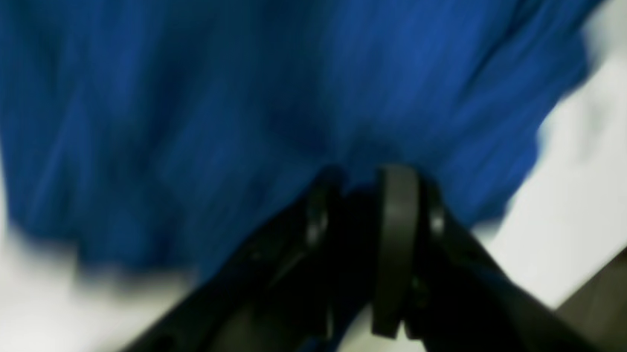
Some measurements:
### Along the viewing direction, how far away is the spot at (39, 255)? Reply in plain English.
Depth: 13.1 cm.

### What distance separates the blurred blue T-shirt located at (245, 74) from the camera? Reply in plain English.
About 14.2 cm.

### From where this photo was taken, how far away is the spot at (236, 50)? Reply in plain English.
14.2 cm from the camera.

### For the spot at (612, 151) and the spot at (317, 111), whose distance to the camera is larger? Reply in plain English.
The spot at (612, 151), I'd say.

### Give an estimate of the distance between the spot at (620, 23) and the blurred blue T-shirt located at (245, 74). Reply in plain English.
Roughly 20.5 cm.

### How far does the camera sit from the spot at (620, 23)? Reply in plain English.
It's about 20.5 cm away.

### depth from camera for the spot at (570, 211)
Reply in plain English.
18.6 cm.

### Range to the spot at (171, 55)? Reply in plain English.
It's about 14.2 cm away.

